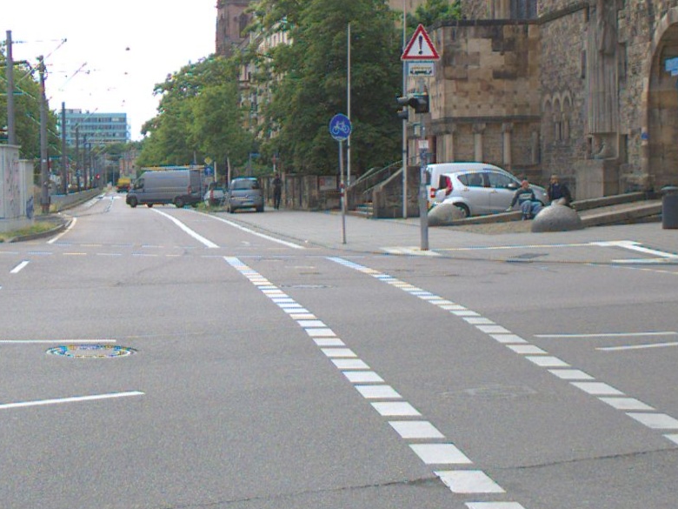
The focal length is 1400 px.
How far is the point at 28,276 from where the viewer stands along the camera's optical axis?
2118 centimetres

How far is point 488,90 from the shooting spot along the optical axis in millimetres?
52444

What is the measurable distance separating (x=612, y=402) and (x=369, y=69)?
56397 mm

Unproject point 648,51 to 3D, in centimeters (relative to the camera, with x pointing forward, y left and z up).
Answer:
(4246, -907, 572)

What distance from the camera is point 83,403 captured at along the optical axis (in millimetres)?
9284

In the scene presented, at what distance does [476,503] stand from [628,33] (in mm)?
39011

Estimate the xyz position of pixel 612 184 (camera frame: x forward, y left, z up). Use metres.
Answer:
(44.86, -8.45, 2.11)

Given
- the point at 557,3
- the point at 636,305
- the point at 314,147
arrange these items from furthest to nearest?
the point at 314,147, the point at 557,3, the point at 636,305

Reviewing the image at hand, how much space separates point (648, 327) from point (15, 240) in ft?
67.0

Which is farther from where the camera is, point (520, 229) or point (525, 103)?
point (525, 103)

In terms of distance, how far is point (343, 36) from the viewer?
65.5m

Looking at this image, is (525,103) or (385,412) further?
(525,103)

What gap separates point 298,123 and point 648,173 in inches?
1042

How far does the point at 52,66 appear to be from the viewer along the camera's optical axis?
2720 inches

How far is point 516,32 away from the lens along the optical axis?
52528 millimetres

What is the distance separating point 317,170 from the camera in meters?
72.5

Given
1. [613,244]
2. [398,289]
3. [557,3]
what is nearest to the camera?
[398,289]

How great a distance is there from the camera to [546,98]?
171ft

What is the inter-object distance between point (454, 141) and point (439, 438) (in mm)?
45022

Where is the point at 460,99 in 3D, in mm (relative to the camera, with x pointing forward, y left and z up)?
(52413, -4436, 5459)

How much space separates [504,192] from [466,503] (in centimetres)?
3834

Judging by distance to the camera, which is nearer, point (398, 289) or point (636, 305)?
point (636, 305)

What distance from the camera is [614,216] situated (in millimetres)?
36644
